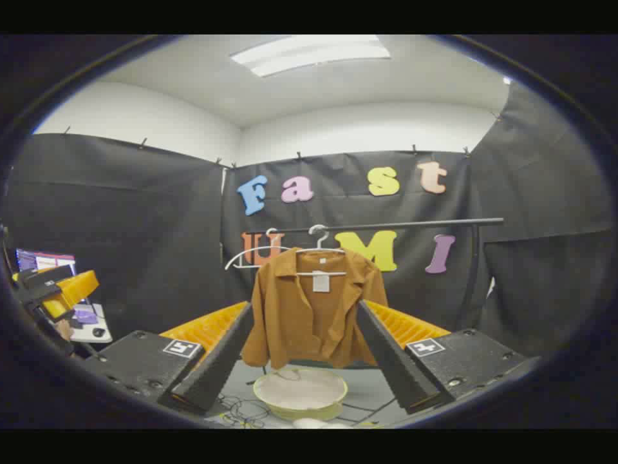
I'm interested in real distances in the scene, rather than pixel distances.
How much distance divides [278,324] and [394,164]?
1186mm

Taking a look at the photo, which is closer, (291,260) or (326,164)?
(291,260)

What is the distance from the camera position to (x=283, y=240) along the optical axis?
1.281 metres

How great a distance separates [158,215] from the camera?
3.271ft

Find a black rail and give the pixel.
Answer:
(392, 225)

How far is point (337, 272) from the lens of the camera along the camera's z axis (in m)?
0.583

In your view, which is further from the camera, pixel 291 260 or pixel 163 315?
pixel 163 315

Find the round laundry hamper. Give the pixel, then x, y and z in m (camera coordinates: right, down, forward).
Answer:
[300,392], at (-0.029, 0.866, 0.607)

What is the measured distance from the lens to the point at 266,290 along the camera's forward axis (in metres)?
0.609

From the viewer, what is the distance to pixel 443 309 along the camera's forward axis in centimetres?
91.8

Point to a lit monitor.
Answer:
[44,260]

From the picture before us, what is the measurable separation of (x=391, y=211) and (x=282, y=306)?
0.866 meters

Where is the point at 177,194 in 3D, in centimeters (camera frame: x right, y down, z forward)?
(-89.7, -31.4, 108.0)

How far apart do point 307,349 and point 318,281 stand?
1.082 ft

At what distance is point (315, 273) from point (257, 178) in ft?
3.468

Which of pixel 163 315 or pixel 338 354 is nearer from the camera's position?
pixel 338 354

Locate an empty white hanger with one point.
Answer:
[250, 258]

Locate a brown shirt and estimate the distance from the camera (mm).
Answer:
(311, 309), 580 mm

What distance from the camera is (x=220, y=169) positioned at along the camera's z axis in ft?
4.104

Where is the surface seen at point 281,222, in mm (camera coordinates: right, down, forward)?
(-181, -77, 1294)

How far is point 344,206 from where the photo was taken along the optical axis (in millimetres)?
1174

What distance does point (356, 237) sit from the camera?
1143 mm
